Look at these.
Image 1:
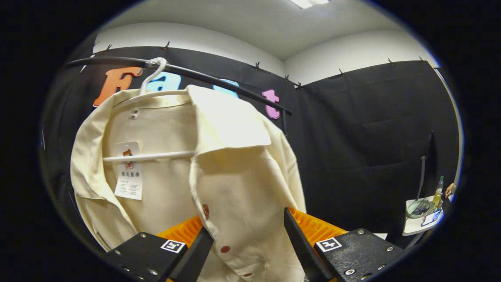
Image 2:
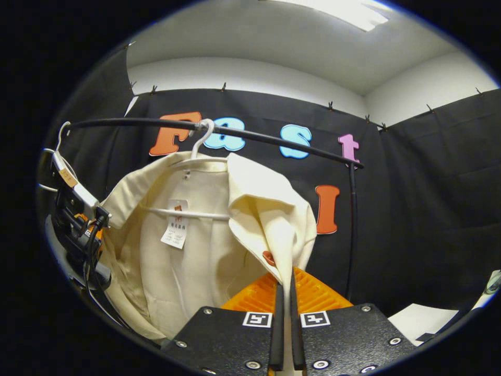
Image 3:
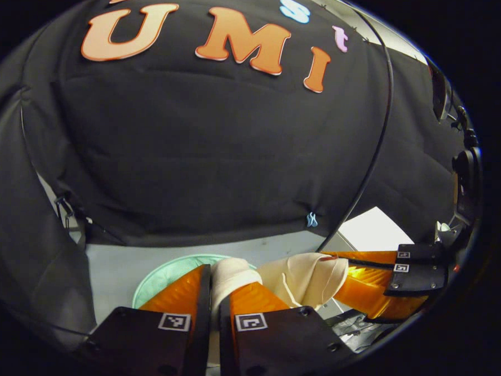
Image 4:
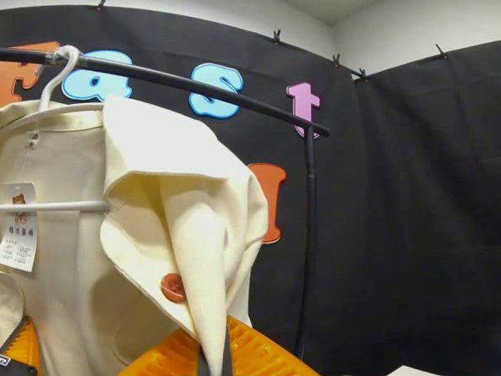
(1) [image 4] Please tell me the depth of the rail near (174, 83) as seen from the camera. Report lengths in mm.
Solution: about 315 mm
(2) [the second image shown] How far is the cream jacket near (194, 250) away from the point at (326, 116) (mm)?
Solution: about 1272 mm
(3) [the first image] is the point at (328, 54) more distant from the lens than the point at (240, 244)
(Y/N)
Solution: Y
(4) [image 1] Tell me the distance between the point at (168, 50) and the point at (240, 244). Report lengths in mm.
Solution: about 1261 mm
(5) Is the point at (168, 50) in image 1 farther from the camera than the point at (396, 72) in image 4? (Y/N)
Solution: N
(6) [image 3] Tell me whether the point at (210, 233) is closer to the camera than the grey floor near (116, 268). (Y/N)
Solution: N
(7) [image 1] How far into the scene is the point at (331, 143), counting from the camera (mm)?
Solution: about 1259 mm
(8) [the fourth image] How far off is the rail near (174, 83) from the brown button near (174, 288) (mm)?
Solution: about 290 mm
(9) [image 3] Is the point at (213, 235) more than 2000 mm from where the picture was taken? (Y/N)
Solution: N
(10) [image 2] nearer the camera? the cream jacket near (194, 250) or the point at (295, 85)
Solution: the cream jacket near (194, 250)
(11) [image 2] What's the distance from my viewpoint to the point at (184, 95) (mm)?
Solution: about 980 mm
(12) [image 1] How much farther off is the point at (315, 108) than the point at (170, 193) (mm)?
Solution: about 1254 mm
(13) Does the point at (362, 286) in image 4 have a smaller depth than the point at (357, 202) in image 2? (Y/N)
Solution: N
